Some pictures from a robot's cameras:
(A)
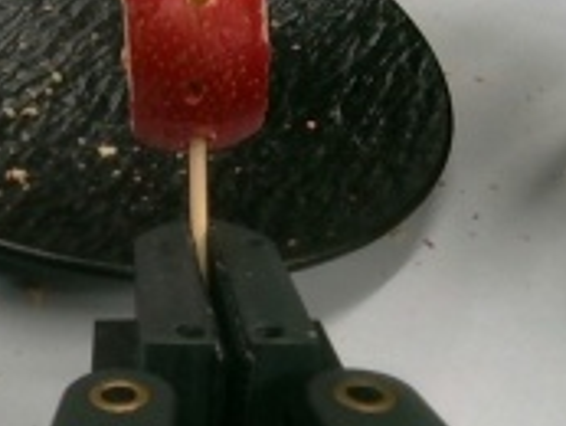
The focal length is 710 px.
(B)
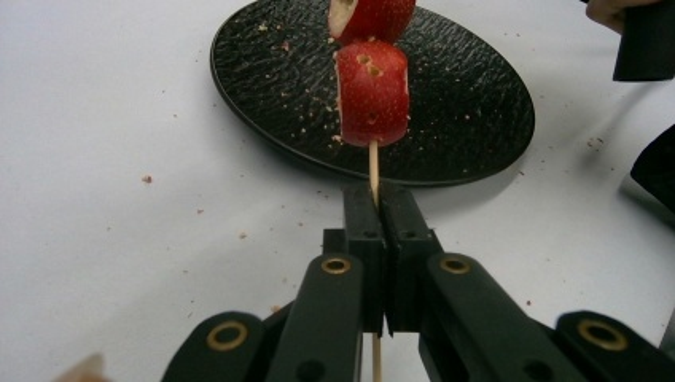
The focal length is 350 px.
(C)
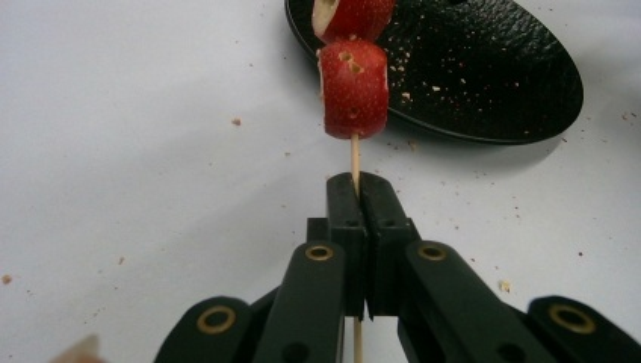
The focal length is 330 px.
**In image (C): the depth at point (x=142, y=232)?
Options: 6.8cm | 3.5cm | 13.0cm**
13.0cm

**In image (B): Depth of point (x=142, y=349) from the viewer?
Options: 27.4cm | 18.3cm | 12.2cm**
12.2cm

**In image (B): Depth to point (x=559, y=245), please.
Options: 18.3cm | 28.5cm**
18.3cm

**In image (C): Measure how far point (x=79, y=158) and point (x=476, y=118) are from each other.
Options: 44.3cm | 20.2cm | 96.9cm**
20.2cm

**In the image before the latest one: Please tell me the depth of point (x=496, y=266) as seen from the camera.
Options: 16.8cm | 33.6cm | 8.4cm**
16.8cm

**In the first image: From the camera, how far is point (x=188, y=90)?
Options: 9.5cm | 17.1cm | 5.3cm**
9.5cm

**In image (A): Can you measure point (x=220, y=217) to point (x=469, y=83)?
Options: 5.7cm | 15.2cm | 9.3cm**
15.2cm

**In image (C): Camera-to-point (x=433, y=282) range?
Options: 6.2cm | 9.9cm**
6.2cm

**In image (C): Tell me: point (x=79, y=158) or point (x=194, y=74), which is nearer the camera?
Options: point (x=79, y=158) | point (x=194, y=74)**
point (x=79, y=158)

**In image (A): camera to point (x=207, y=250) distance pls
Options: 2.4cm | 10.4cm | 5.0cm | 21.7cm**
10.4cm

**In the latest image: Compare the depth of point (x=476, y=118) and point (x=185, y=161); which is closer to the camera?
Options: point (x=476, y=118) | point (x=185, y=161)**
point (x=185, y=161)

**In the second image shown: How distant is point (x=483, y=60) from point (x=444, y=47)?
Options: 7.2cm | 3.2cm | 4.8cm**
3.2cm

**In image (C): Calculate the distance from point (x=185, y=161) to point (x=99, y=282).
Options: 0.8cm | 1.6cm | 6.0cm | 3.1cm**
6.0cm

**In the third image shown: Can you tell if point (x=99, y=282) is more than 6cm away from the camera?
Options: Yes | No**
Yes

